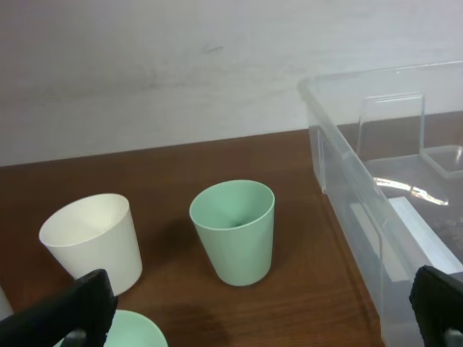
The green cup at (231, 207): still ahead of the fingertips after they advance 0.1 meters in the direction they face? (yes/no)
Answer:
yes
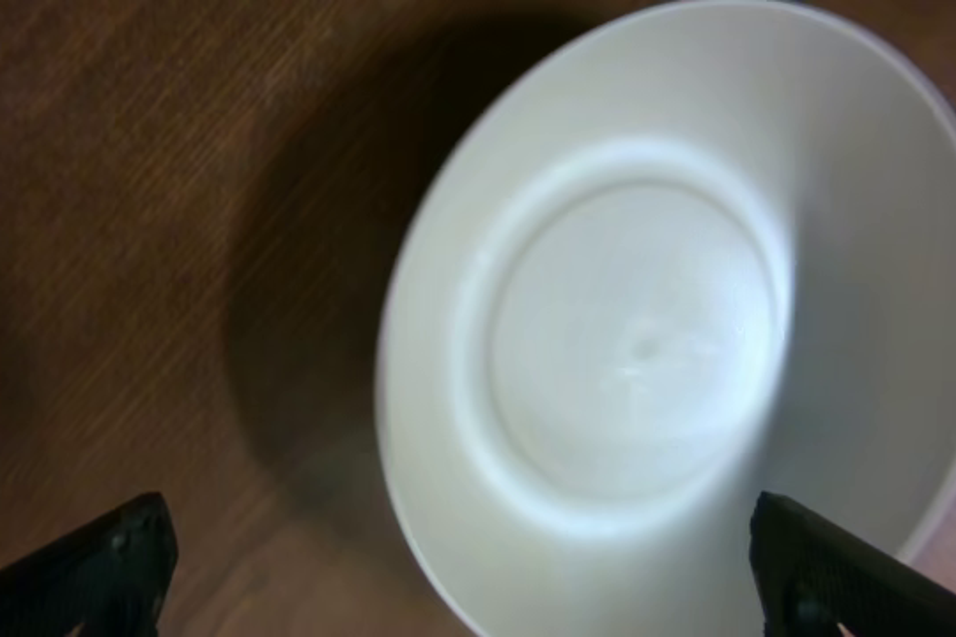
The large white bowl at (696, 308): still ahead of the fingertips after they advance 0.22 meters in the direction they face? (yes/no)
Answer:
no
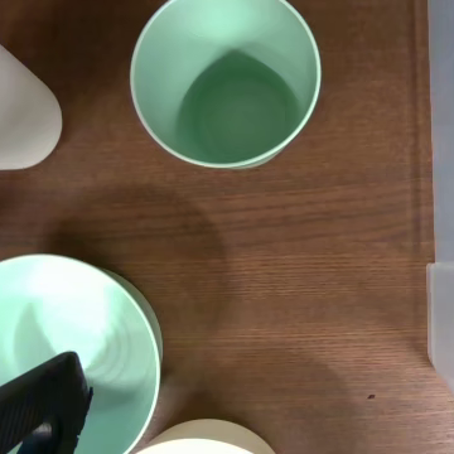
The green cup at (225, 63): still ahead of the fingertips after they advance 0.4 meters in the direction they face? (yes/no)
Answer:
no
